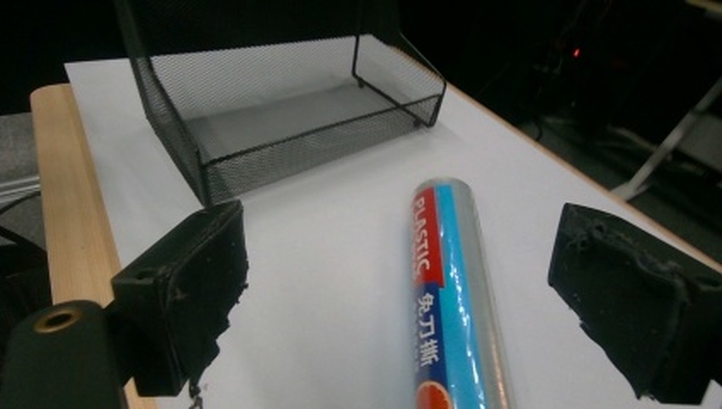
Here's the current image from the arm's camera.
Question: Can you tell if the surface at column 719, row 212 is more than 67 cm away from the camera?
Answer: Yes

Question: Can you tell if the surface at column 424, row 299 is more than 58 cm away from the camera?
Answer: No

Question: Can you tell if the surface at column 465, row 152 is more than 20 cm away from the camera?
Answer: Yes

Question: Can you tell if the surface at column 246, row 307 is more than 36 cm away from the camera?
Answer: No

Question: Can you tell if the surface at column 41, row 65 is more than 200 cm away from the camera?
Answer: No

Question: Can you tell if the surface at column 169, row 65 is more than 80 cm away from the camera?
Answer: No

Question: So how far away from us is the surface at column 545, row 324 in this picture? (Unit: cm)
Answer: Its depth is about 30.7 cm.

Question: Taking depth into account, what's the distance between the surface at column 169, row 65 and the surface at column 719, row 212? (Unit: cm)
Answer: roughly 216.3 cm

